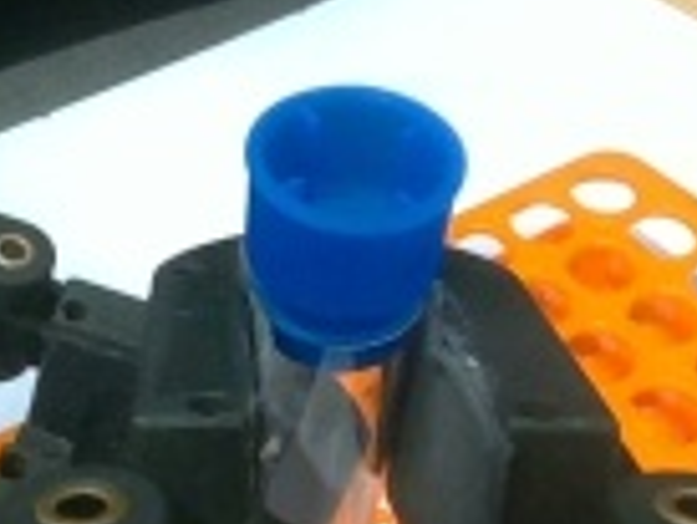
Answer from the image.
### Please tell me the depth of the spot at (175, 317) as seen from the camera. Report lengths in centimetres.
8.4 cm

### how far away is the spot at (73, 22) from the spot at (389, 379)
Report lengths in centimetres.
111.4 cm

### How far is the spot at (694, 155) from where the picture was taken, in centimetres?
41.4 cm

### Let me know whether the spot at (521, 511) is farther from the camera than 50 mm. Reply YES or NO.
YES

